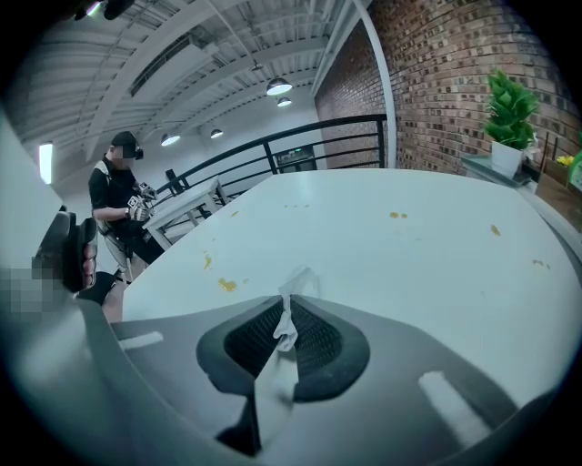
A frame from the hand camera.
Q: how far away is pixel column 257, row 151 from the camera in this shot
Reply in plain English.
A: Along the camera's viewing axis, pixel column 257, row 151 is 510.8cm out.
Q: Does the camera see pixel column 226, row 124 at a greater distance than pixel column 376, row 271?
A: yes
Q: Is pixel column 202, row 140 less than 300cm from the camera?
A: no
Q: What's the camera depth reading for pixel column 290, row 215? Reply in plain English.
A: Looking through the camera, pixel column 290, row 215 is about 23.9cm away.
Q: Is pixel column 336, row 283 more in the foreground than pixel column 253, row 258?
A: yes
Q: How long would a straight line from pixel column 202, row 140 to pixel column 336, row 283 be? Reply in plain English.
A: The distance separating pixel column 202, row 140 and pixel column 336, row 283 is roughly 738.4cm.
Q: Measure pixel column 376, row 271 to pixel column 257, row 151, straight line. Reply in plain English.
A: The Euclidean distance from pixel column 376, row 271 to pixel column 257, row 151 measures 604.6cm.
